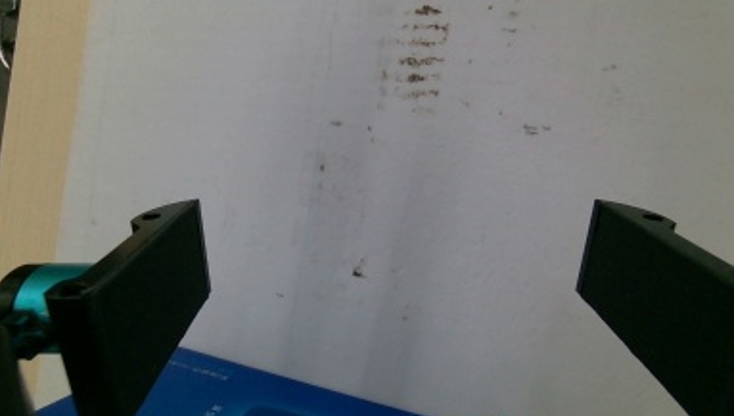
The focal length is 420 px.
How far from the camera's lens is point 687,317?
0.243 feet

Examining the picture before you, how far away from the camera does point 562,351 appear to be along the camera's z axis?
0.852 ft

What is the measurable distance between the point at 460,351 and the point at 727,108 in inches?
8.37

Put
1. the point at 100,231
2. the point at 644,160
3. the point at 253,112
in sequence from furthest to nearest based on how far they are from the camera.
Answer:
the point at 100,231 → the point at 253,112 → the point at 644,160

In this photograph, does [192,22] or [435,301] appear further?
[192,22]

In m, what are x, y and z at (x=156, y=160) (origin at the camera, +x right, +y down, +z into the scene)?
(-0.159, -0.036, 0.309)

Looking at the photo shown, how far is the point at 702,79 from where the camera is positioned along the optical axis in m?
0.247

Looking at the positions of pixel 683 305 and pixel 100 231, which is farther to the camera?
pixel 100 231

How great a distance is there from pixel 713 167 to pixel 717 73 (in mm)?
55

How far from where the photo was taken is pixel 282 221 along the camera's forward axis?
0.956ft

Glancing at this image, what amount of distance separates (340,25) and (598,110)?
0.575 ft

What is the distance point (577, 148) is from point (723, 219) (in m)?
0.090

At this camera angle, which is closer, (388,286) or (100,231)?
(388,286)

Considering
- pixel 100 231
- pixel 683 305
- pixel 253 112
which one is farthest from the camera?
pixel 100 231

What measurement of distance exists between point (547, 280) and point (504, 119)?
4.11 inches

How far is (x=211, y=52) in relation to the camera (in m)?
0.302

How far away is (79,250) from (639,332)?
366 millimetres

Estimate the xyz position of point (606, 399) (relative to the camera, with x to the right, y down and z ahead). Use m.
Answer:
(0.146, 0.117, 0.255)

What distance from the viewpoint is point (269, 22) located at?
294 millimetres

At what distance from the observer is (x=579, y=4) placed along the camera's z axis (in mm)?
258

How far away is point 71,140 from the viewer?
12.81 inches

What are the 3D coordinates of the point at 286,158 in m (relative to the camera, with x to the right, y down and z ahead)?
(-0.057, -0.035, 0.291)

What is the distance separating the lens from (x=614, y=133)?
25.5 centimetres
